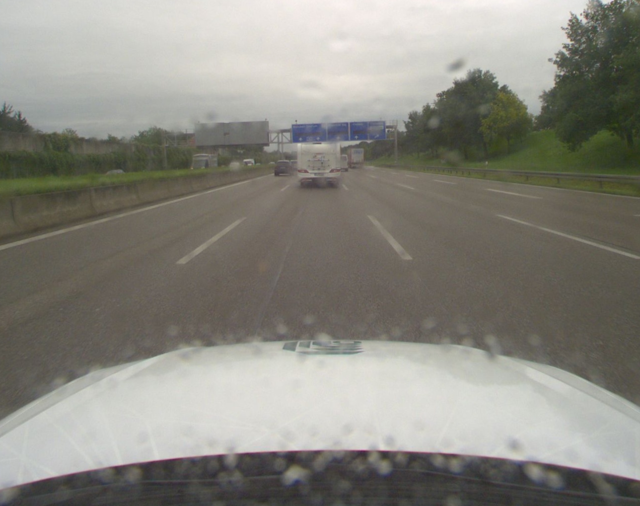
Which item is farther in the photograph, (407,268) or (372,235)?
(372,235)

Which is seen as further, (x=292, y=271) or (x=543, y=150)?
(x=543, y=150)

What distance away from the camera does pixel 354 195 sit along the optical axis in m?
20.5

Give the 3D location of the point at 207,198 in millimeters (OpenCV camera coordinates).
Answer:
(-4687, -2251, 19933)

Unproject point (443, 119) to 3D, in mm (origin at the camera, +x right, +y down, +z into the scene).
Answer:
(19044, -20293, 72313)

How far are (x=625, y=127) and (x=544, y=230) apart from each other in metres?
31.9

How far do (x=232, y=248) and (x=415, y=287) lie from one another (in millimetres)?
3820

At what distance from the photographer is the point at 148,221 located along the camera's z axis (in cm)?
1262

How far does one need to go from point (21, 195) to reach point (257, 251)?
252 inches

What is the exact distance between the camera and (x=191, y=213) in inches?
563

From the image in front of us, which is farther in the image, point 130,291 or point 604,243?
point 604,243

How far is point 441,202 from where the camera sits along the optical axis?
1746 centimetres

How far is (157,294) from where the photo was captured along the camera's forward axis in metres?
5.82

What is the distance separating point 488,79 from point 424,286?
6996 cm

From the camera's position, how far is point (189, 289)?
5.96m

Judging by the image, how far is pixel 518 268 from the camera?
6.87m

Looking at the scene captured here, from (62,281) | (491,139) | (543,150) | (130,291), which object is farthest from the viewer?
(491,139)

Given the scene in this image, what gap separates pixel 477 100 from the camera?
212ft

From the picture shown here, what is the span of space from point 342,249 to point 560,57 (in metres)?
39.0

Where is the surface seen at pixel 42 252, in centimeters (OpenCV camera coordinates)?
(-485, -5, 851)

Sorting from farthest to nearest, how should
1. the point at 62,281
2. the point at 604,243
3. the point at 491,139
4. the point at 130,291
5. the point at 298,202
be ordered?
the point at 491,139
the point at 298,202
the point at 604,243
the point at 62,281
the point at 130,291

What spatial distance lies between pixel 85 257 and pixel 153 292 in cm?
276

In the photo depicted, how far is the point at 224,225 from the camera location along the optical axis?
11621 mm
